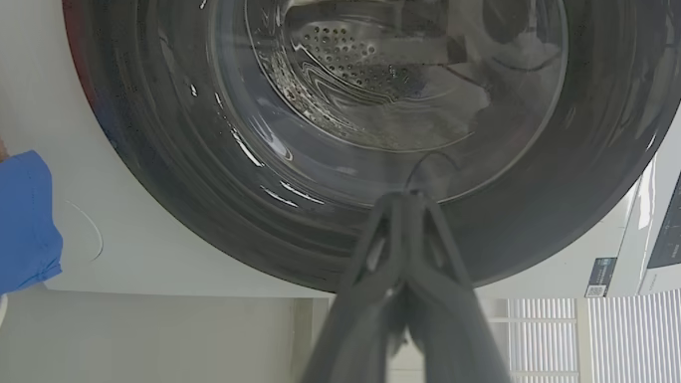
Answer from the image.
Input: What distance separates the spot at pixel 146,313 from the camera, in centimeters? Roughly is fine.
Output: Looks like 91 cm.
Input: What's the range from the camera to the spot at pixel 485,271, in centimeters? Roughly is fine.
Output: Its depth is about 48 cm.
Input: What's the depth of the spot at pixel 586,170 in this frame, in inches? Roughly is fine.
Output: About 16 in.
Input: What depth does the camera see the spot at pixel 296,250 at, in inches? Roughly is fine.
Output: I'd say 20 in.
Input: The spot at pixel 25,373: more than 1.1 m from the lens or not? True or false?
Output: False.
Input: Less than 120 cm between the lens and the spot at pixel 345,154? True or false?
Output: True.
